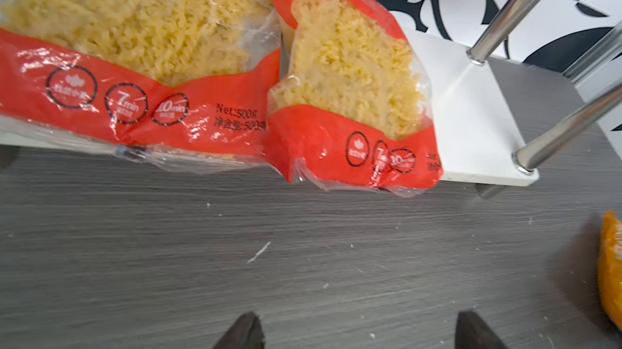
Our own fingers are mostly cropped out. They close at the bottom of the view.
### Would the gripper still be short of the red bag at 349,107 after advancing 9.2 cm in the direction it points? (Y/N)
Y.

